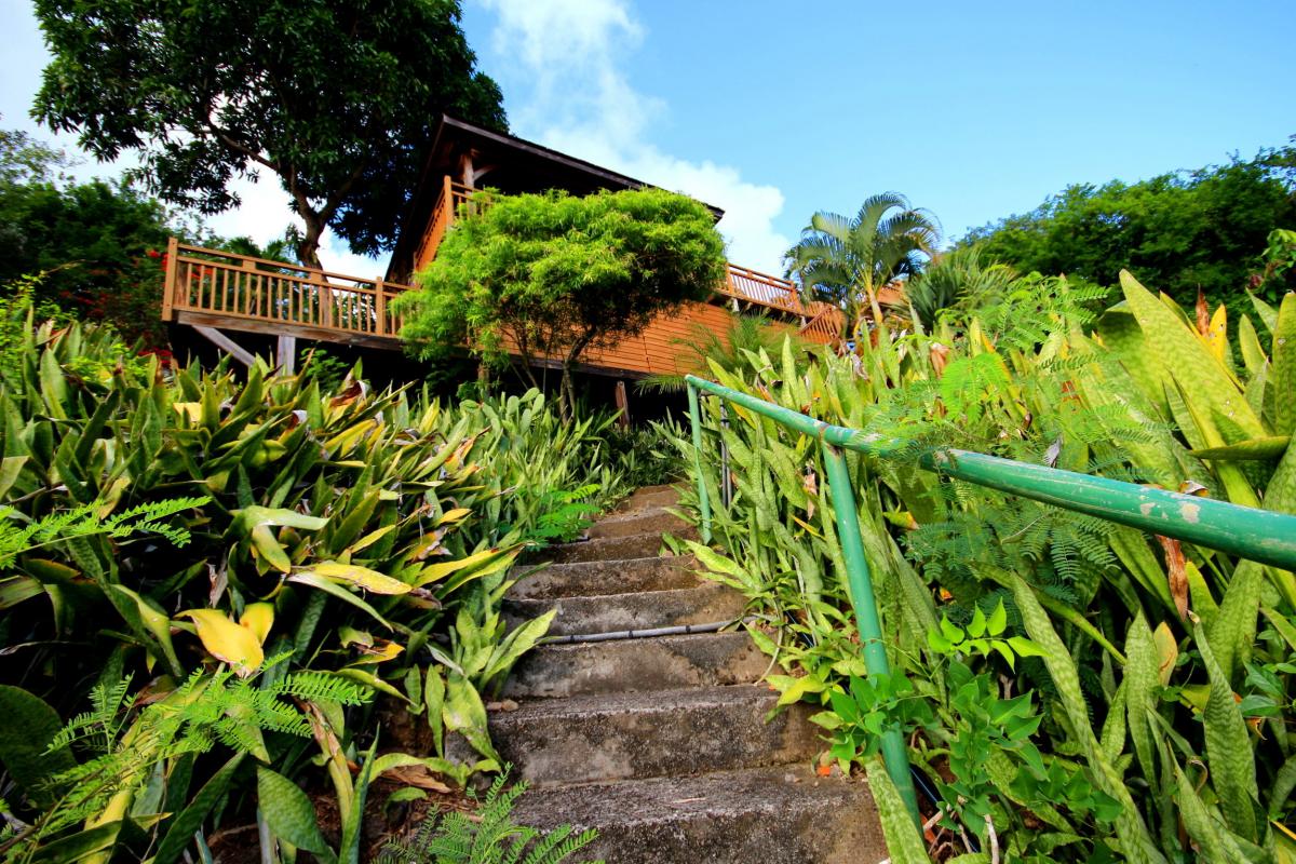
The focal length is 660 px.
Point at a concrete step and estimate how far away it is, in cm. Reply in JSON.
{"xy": [650, 733], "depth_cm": 169.0}
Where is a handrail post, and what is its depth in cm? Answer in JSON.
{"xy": [867, 612], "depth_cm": 144.3}
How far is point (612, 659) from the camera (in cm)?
188.0
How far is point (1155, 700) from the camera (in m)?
1.313
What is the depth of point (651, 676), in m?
1.864
